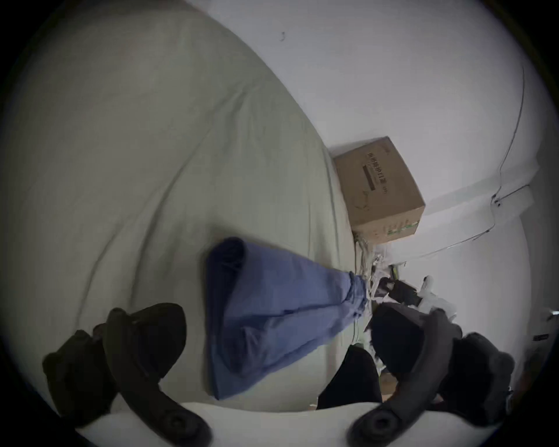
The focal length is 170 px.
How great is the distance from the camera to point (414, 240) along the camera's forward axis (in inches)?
86.22

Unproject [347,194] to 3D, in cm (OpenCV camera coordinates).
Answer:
(44.5, -19.9, 102.5)

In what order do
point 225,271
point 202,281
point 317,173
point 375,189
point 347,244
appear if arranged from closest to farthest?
point 202,281 → point 225,271 → point 317,173 → point 347,244 → point 375,189

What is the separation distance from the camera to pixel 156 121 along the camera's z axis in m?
0.112

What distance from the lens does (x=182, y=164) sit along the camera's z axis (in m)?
0.134

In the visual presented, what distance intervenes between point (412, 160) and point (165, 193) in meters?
1.734

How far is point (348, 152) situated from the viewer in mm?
1129

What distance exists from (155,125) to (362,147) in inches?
51.70

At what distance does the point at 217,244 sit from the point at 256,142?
0.198m

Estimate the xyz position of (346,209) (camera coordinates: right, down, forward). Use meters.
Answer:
(0.415, -0.092, 0.973)

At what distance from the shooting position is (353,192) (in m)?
1.002

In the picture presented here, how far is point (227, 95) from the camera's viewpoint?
0.224 meters

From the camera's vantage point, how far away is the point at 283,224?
26.0 cm

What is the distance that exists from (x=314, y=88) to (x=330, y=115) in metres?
0.207

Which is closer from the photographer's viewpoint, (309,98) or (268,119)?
(268,119)

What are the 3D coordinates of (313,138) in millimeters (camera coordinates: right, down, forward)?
(167, -434, 749)

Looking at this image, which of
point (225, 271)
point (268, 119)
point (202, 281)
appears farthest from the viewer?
point (268, 119)

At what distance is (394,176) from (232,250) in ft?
3.614

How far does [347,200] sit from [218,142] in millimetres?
974

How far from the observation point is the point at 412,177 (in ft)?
2.581

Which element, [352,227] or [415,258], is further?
[415,258]

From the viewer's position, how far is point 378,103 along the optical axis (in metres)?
0.719

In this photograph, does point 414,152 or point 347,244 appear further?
point 414,152
